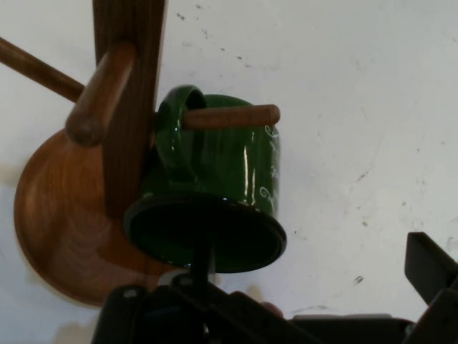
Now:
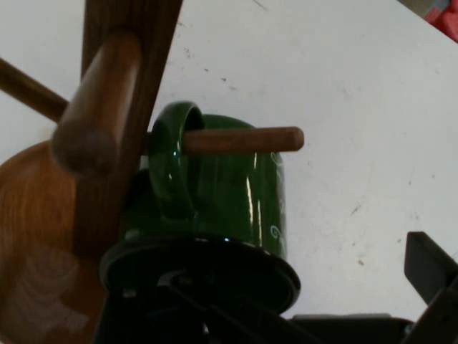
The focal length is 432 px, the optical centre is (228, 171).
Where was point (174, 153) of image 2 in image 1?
[176, 129]
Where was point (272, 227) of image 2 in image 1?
[261, 188]
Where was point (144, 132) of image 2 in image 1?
[151, 111]
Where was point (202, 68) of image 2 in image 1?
[218, 47]
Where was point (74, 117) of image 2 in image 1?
[78, 111]
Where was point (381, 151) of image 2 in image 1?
[391, 120]
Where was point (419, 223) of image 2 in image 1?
[425, 188]
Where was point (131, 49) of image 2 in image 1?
[126, 55]
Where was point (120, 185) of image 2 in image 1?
[136, 156]
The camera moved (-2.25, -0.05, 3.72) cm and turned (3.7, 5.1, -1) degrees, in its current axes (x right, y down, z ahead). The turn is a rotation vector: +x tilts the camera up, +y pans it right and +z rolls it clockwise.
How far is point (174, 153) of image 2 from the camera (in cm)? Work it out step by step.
Match in image 1: (176, 129)
Lens distortion: small
With the camera's turn undone = (176, 129) rotated by (-3.7, -5.1, 1) degrees = (137, 155)
Shift in x = 137 - 174 = -37 px
Pixels from centre = 137 - 228 = -91 px
Depth = (focal length × move right - pixels from centre × move ahead) / shift = (432 × (-2.25) - (-91) × 3.72) / (-37) = (-972 - (-338.52)) / (-37) = -633.48 / (-37) = 17.1 cm
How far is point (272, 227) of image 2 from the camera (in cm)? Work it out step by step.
Match in image 1: (261, 188)
Lens distortion: small
With the camera's turn undone = (261, 188) rotated by (-3.7, -5.1, 1) degrees = (222, 216)
Shift in x = 222 - 272 = -50 px
Pixels from centre = 222 - 228 = -6 px
Depth = (focal length × move right - pixels from centre × move ahead) / shift = (432 × (-2.25) - (-6) × 3.72) / (-50) = (-972 - (-22.32)) / (-50) = -949.68 / (-50) = 19.0 cm
